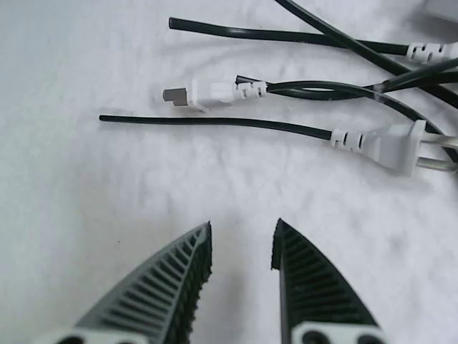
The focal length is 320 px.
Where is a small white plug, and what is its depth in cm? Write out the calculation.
Pixel: (391, 146)
Endpoints: (392, 125), (397, 171)
Size in the image = sqrt((397 - 392)^2 + (171 - 125)^2) = 46 px
Real size: about 2.0 cm
Depth = focal length * real size / size in the image = 320 * 2.0 / 46 = 13.9 cm
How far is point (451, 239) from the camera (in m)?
0.136
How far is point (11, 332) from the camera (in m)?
0.165
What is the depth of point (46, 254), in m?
0.174
